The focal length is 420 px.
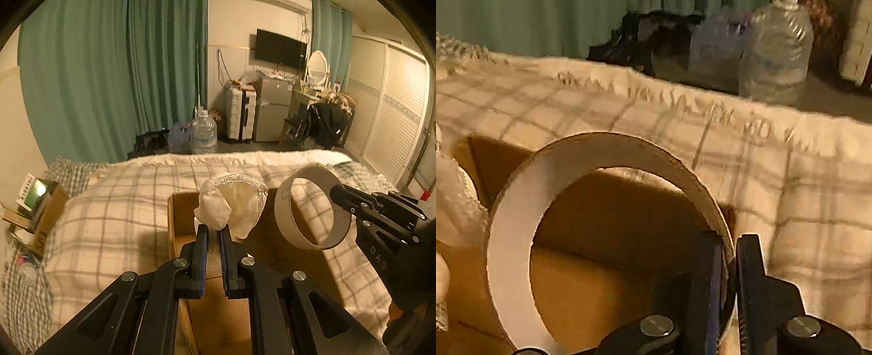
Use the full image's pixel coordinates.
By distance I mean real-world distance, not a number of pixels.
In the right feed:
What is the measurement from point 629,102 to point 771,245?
0.23 metres

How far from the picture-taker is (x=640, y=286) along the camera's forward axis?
1.019 ft

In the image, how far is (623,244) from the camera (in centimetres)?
29.0

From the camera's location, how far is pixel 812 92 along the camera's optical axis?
66.68 inches

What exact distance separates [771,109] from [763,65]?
1026 mm

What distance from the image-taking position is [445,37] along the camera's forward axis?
60.2 cm

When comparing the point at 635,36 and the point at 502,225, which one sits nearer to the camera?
the point at 502,225

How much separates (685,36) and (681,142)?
5.642 ft

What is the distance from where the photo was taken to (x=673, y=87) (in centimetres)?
61.8

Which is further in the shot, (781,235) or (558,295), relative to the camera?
(781,235)

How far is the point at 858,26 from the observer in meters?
1.49

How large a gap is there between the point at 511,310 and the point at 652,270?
0.18m

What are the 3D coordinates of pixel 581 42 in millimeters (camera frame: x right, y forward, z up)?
(-334, 1755, 587)

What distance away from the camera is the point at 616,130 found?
41.0 centimetres

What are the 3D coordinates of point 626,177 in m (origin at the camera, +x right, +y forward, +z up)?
(-0.017, 0.246, 0.000)

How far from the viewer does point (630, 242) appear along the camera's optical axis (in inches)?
11.27

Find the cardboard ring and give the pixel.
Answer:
(512, 224)
